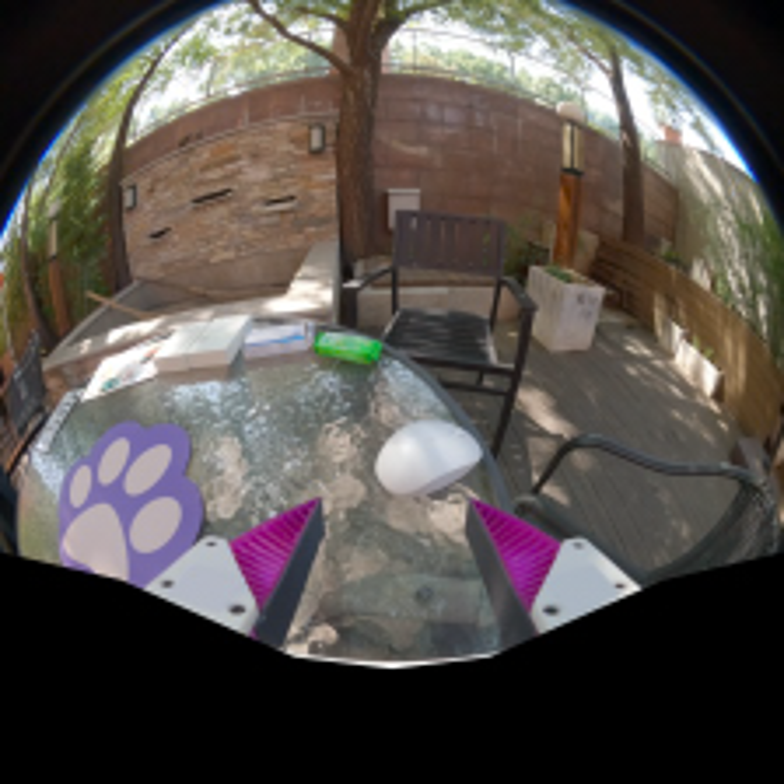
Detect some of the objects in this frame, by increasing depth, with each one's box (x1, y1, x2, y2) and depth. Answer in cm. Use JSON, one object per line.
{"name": "white computer mouse", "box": [374, 420, 483, 497], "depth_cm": 23.7}
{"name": "white box", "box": [154, 322, 206, 371], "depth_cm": 38.7}
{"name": "green plastic bottle", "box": [315, 332, 382, 364], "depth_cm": 40.3}
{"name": "white box", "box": [186, 315, 252, 368], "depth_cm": 40.7}
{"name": "black metal chair", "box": [343, 210, 536, 455], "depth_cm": 116.2}
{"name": "white planter box", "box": [528, 266, 606, 350], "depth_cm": 180.1}
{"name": "white box", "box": [388, 189, 420, 231], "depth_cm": 260.4}

